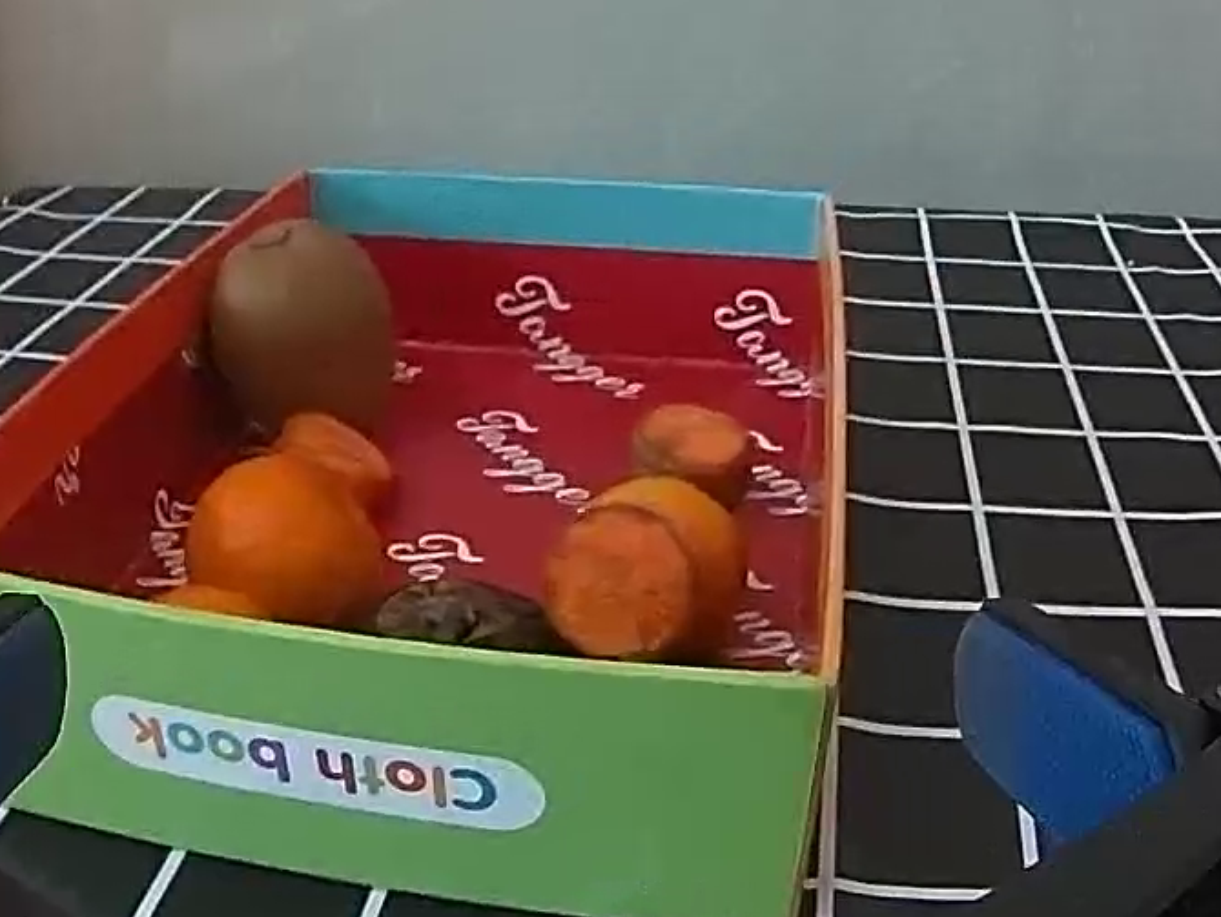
For someone facing the lens head-on, which arm, left or right, could reach the orange located at x=277, y=531 without crossing their body?
A. left
B. right
B

If the image were mirrored left to right before planning, on which side, left or right, would the orange located at x=277, y=531 appear?
A. right
B. left
A

